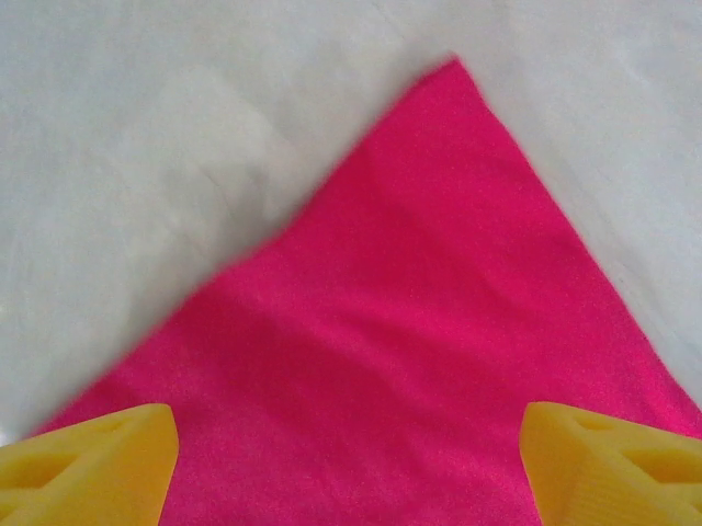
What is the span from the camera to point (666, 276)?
0.680ft

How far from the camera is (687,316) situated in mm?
215

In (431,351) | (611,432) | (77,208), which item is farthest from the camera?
(431,351)

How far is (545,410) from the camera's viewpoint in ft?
0.28

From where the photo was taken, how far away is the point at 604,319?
19.6 cm

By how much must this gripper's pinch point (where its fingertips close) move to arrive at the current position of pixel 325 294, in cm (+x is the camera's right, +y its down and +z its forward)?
(-0.8, -2.4, 6.6)

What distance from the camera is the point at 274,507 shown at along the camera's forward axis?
0.544 ft

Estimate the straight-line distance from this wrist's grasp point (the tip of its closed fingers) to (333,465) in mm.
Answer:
90

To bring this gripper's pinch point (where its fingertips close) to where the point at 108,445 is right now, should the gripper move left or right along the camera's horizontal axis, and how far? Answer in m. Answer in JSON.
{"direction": "left", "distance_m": 0.040}

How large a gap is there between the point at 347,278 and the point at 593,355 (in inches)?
4.93

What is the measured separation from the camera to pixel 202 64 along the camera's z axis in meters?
0.14

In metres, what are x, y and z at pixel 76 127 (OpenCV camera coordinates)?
(-0.084, -0.043, 0.133)

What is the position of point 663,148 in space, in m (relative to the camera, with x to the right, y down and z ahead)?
(0.146, -0.053, 0.195)

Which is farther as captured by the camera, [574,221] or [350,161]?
[574,221]

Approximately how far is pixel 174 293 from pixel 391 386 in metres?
0.09

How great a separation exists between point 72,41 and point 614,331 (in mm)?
241

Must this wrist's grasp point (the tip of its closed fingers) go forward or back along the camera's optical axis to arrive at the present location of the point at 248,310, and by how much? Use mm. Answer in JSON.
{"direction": "forward", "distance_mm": 60}

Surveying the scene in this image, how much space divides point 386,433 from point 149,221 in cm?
12.1

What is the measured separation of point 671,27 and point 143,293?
24.3cm

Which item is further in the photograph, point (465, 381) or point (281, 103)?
point (465, 381)

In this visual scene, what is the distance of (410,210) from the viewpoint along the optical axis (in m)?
0.16

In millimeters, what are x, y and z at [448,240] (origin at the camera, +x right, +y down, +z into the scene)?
(40, -9, 168)

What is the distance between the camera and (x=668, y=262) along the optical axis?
0.677 feet

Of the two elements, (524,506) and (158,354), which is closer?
(158,354)

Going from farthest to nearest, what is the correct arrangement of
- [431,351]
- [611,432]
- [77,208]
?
[431,351], [77,208], [611,432]

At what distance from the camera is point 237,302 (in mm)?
152

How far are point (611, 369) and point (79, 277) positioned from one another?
22.6cm
